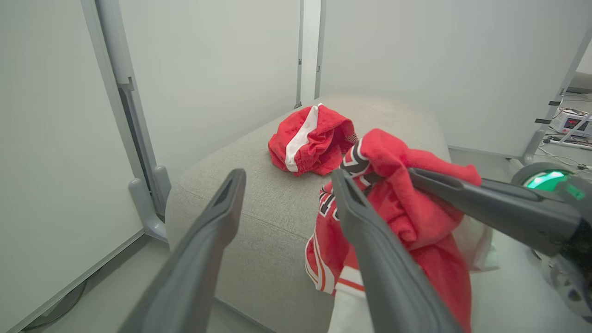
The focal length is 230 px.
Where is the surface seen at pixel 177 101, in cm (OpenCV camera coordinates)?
(-37.1, -18.4, 69.9)

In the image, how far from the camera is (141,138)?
621mm

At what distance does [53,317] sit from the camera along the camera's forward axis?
50.0 centimetres

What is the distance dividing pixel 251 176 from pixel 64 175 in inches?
16.68

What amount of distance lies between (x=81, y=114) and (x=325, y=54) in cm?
111.5

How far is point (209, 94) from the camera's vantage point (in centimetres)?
81.4

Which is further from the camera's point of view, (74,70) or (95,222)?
(95,222)

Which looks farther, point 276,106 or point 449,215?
point 276,106

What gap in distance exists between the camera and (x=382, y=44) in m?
1.099

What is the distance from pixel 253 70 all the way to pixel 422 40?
792mm

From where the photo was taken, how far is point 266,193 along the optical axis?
38.7 centimetres

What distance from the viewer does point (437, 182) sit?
0.419 ft

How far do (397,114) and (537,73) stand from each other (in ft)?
2.326

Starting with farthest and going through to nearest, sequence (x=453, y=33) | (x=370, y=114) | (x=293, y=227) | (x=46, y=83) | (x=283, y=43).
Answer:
(x=283, y=43)
(x=453, y=33)
(x=370, y=114)
(x=46, y=83)
(x=293, y=227)

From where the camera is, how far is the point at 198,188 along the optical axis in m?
0.428

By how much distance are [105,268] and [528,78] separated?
173.8 cm

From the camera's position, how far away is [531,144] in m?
1.020

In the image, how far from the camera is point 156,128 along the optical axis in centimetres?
65.3

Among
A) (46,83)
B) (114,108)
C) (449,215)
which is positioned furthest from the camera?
(114,108)

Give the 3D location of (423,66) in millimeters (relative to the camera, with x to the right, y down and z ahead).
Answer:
(615, -450, 1070)

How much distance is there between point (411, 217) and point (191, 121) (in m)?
0.786

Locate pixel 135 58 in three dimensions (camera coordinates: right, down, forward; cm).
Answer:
(-40.7, -25.6, 55.4)

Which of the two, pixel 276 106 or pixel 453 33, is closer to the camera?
pixel 453 33
